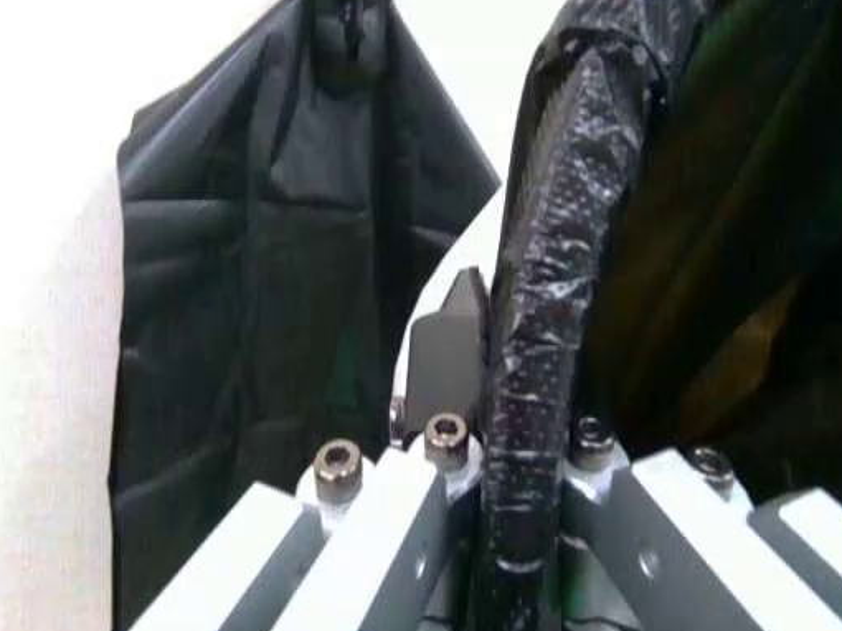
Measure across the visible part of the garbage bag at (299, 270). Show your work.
Physical span ≈ 20.2 cm
Opposite edges: (124, 265), (428, 274)
Span in pixels = √((428 - 124)² + (274 - 265)²) = 304 px
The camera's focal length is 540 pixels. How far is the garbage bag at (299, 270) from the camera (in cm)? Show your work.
Depth = focal length × physical span / span in pixels = 540 × 20.2 / 304 = 35.9 cm
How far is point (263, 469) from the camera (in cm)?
39.0
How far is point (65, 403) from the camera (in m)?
0.330
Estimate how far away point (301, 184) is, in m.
0.371
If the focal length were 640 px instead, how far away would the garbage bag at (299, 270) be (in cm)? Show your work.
Depth = focal length × physical span / span in pixels = 640 × 20.2 / 304 = 42.5 cm
